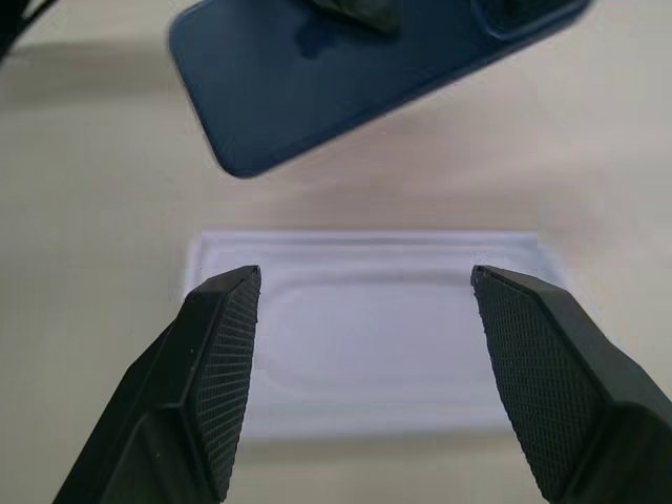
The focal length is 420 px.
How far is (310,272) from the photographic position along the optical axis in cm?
19.8

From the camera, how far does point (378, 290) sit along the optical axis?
192mm

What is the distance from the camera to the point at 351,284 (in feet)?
0.638

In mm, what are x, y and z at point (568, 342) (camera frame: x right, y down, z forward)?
(37, 14, 65)

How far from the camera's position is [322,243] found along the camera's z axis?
209 millimetres

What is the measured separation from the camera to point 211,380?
6.5 centimetres

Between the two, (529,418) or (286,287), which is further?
(286,287)

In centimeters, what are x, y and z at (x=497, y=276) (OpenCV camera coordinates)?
(3.6, 0.5, 8.9)

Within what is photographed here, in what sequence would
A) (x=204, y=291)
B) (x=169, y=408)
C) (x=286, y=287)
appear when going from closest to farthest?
(x=169, y=408) < (x=204, y=291) < (x=286, y=287)

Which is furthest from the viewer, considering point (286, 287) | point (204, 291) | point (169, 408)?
point (286, 287)

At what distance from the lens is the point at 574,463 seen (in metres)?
0.062

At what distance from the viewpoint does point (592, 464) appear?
0.060 m

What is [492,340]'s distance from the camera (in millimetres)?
89

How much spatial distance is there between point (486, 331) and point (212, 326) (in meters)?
0.060

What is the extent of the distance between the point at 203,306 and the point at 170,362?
1.3cm

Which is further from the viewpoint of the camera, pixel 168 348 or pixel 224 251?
pixel 224 251

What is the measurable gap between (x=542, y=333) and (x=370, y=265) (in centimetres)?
13.2

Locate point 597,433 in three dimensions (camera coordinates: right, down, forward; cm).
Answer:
(3.8, 2.6, 5.8)

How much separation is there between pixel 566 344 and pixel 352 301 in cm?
12.7

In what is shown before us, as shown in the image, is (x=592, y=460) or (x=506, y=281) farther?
(x=506, y=281)

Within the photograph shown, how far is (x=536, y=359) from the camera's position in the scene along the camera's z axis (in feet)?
0.236

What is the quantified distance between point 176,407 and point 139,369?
0.010 metres
